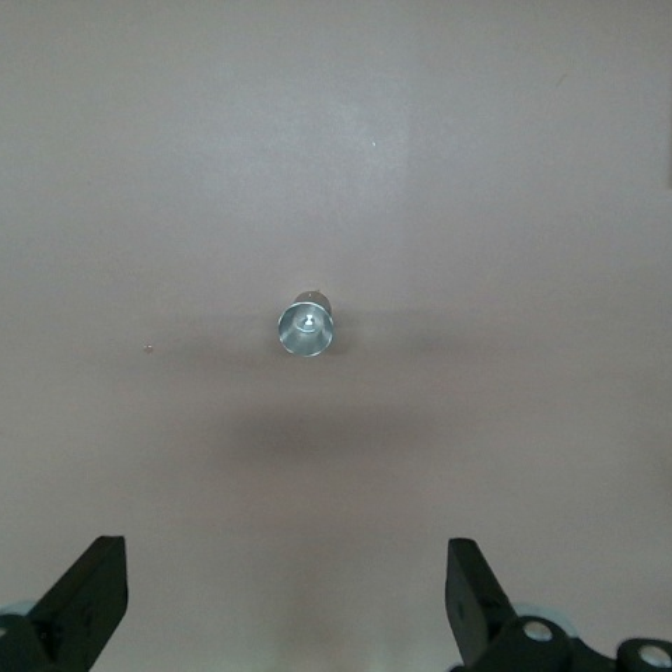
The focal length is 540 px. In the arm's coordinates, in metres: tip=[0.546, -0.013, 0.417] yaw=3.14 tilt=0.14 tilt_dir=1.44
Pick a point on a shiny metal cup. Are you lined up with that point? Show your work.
Shiny metal cup: pixel (305, 322)
Where the gripper would land: (318, 330)
Gap right in the image ~ -0.011 m
Gap up in the image ~ 0.007 m
Image right, in the arm's axes = (cos(yaw), sin(yaw)) = (cos(3.14), sin(3.14)) = (-1.000, 0.002)
Image up, in the arm's axes = (-sin(yaw), cos(yaw)) = (-0.002, -1.000)
Move = gap right * image right + gap up * image up = -0.011 * (-1.000, 0.002) + 0.007 * (-0.002, -1.000) = (0.011, -0.007) m
Target = tip + move = (0.546, -0.013) + (0.011, -0.007) = (0.557, -0.020) m
Length of the move = sqrt(0.011**2 + (-0.007)**2) = 0.013 m
Lined up (within 0.02 m)? 0.013 < 0.02, so yes
